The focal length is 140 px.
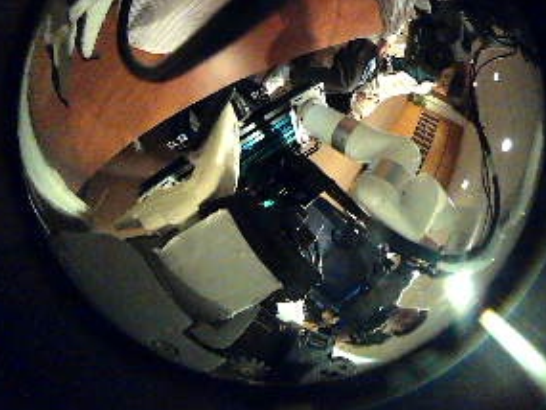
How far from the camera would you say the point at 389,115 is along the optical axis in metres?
2.89

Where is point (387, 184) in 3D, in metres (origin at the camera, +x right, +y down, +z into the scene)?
(0.196, -0.012, 0.218)

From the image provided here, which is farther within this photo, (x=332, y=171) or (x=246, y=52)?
(x=332, y=171)

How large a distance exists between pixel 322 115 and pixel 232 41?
273 mm

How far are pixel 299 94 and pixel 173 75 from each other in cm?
29.9

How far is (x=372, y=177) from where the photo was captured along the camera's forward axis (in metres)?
0.24

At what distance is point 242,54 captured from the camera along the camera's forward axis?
0.13 m

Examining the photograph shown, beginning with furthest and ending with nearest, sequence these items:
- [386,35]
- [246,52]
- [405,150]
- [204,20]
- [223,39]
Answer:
[386,35]
[405,150]
[246,52]
[223,39]
[204,20]

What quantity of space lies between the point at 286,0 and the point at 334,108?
2.907 ft

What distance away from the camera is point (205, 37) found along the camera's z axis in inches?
3.48

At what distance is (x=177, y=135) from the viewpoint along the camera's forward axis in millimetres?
276

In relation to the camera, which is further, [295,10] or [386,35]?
[386,35]

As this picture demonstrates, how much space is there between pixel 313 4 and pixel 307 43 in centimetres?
8.4

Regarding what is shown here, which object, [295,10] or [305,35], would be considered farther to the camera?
[305,35]

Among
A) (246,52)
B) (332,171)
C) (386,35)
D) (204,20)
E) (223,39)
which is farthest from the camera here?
(332,171)

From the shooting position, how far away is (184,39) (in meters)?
0.08

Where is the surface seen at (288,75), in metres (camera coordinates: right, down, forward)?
(0.101, -0.838, 0.696)

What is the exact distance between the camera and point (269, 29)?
0.343 ft

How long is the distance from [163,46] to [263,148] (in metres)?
0.33

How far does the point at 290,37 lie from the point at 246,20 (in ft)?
0.30

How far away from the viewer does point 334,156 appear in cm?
231.9

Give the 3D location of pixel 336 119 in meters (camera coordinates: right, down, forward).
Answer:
(0.153, -0.185, 0.281)

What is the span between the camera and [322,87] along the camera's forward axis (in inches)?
11.65
